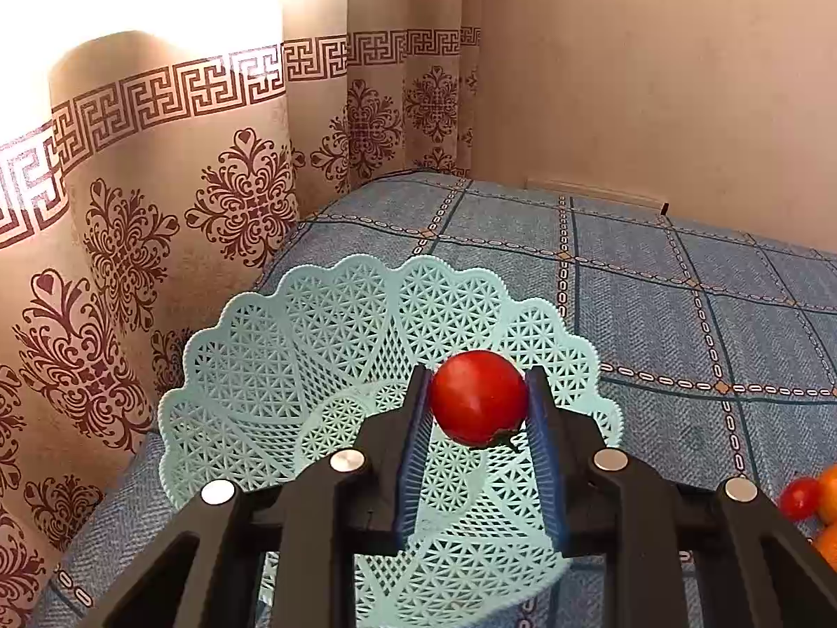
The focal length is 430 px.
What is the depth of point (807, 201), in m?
1.028
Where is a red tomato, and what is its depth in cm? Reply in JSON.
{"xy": [478, 393], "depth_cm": 10.9}
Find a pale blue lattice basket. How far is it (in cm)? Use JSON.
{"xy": [283, 383], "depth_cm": 23.0}
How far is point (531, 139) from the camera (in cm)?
115.9
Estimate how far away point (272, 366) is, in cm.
22.9
